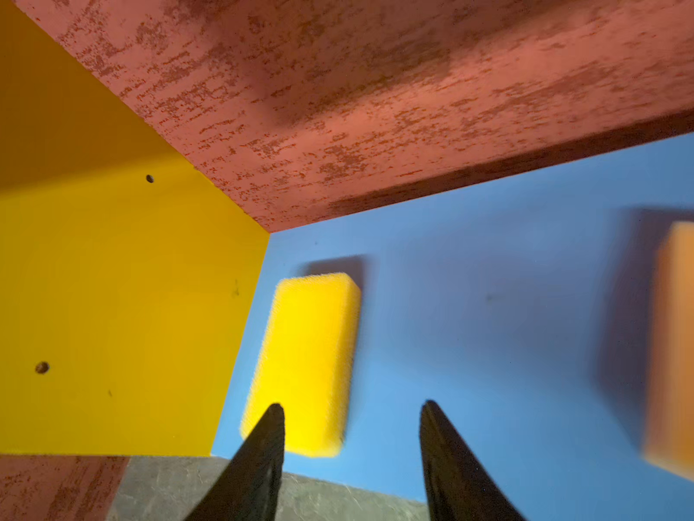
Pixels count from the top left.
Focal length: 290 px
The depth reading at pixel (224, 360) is 25.9 cm.
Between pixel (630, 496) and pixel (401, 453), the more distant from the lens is pixel (401, 453).
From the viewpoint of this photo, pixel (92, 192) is 18.6 cm away.
